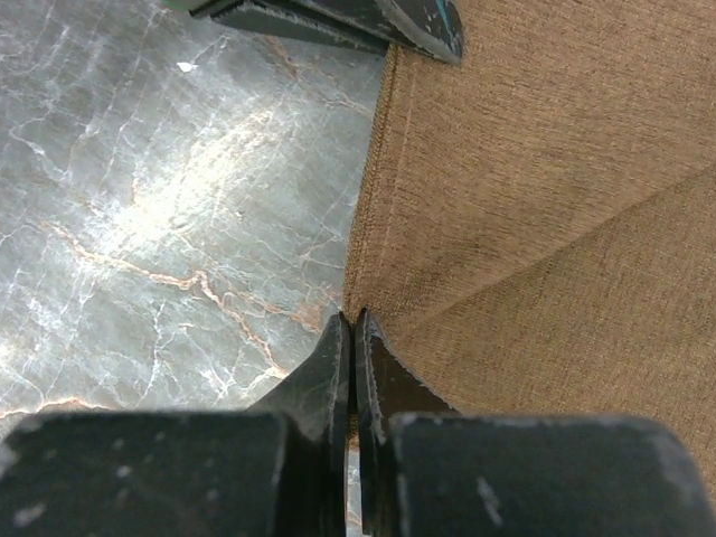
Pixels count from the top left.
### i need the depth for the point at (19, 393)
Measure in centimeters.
The point at (19, 393) sits about 19.6 cm away.

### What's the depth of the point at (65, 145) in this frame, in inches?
Somewhere near 7.2 in.

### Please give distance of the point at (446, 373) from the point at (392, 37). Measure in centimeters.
Best guess: 12.0 cm.

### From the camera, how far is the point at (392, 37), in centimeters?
Maybe 14.9 cm.

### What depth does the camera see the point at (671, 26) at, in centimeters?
The camera is 17.5 cm from the point at (671, 26).

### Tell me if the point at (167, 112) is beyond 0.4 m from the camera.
Nope

